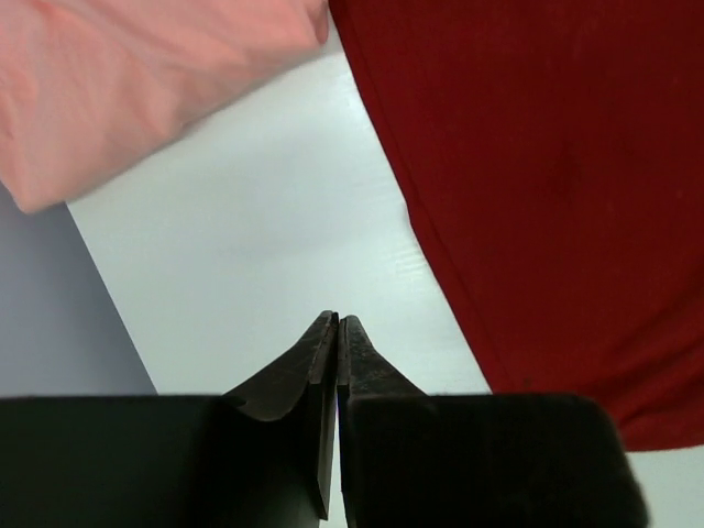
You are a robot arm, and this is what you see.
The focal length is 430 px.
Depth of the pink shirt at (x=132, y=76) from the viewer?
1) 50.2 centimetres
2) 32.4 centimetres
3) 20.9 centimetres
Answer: 3
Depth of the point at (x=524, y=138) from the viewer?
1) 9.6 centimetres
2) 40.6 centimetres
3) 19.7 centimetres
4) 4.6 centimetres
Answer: 3
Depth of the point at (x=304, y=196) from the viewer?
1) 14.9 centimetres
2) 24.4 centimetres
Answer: 2
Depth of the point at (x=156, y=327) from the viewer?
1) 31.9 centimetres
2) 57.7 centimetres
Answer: 1
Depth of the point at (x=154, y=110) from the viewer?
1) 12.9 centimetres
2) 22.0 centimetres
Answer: 2
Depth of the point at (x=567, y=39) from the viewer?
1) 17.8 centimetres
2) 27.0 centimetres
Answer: 1
